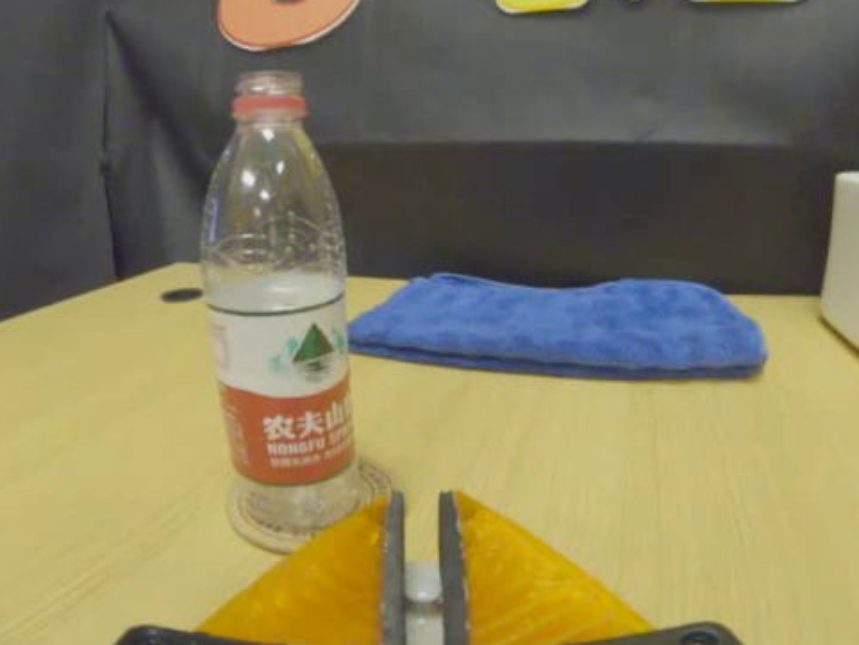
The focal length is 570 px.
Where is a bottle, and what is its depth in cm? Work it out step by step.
Position in the image: (272, 256)
Opposite edges: (209, 313), (344, 298)
Apparent size = sqrt((344 - 209)^2 + (313 - 298)^2) = 136 px
Actual size ≈ 5.8 cm
Depth = focal length * actual size / apparent size = 570 * 5.8 / 136 = 24.3 cm
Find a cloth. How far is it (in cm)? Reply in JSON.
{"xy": [622, 327], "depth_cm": 46.3}
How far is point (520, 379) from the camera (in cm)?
42.7
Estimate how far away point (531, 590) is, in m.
0.094
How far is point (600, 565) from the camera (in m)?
0.210
